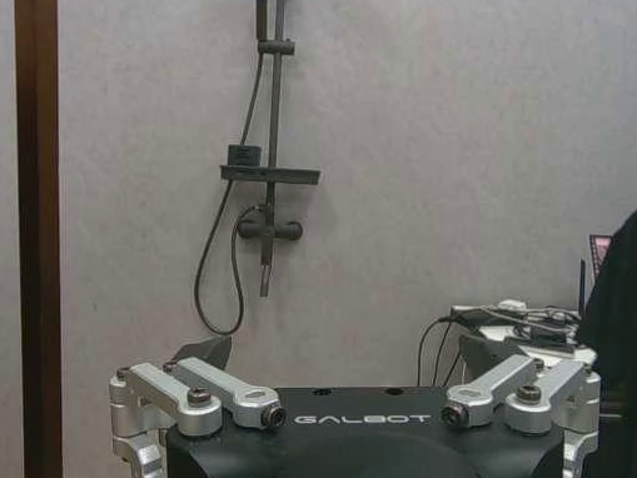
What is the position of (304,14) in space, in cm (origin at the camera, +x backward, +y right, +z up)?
(-122.3, -3.9, 63.9)

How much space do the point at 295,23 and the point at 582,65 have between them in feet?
2.784

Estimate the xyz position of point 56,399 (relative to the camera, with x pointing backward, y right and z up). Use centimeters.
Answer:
(-62.6, -37.9, -23.3)

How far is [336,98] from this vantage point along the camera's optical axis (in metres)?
1.256

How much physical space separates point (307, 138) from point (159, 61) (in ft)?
1.543

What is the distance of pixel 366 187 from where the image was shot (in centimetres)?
128.9

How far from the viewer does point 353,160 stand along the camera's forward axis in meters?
1.279

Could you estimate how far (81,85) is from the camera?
3.947ft

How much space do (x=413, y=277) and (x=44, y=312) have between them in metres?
0.986

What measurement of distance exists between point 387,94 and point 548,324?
75.0 cm

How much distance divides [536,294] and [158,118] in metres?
1.239

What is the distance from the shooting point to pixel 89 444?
1.321 m

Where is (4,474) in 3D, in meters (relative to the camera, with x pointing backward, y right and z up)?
(-1.307, -0.951, -0.715)

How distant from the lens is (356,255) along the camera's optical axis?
4.294ft

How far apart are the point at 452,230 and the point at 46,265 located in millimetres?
1061

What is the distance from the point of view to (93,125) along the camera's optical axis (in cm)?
121.9

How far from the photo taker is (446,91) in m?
1.270

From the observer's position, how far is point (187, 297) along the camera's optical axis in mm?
1292
